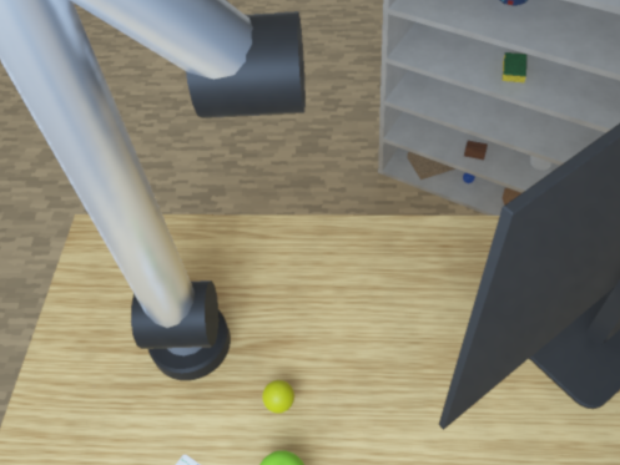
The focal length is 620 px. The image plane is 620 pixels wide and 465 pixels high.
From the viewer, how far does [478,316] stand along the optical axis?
1.509 ft

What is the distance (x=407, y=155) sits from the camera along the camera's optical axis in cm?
229.2

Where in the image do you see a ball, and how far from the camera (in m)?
[278,397], 0.793 m

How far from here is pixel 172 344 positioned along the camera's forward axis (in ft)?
2.602

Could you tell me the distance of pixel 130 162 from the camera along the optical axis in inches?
22.48

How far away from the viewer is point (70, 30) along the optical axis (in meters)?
0.456

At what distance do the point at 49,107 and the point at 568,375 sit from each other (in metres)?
0.700

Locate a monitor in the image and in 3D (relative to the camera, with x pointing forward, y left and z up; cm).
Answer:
(589, 252), at (54.6, -24.8, -1.8)

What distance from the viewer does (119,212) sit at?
596 millimetres

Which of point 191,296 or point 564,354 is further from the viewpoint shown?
point 564,354

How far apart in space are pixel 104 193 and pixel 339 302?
1.440 ft

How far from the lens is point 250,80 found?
0.515m

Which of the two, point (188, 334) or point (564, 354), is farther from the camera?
point (564, 354)

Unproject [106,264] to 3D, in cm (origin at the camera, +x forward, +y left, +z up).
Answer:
(98.6, 32.5, -5.2)

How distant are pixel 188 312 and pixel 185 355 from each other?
0.323ft

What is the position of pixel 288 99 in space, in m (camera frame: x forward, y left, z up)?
(0.526, 0.018, 0.114)

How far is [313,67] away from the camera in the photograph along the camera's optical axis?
8.683 feet

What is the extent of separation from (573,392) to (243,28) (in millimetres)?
621
